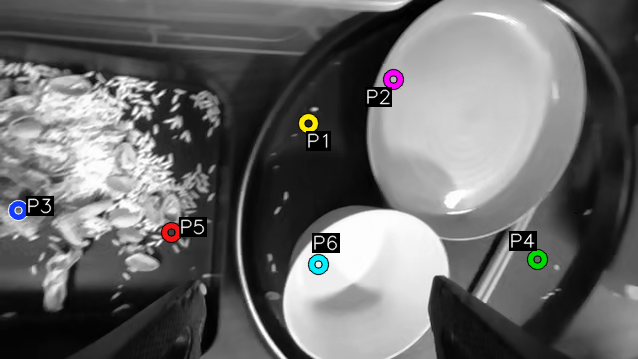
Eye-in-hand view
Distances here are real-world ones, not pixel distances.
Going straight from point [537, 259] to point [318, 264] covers 22 centimeters.
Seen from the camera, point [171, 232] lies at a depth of 23 centimeters.
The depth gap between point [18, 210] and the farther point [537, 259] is 14 centimeters.
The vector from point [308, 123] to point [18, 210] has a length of 18 centimeters.
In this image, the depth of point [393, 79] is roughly 23 centimeters.
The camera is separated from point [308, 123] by 23 centimeters.
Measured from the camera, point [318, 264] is 25 centimeters away.
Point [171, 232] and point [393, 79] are 19 centimeters apart.
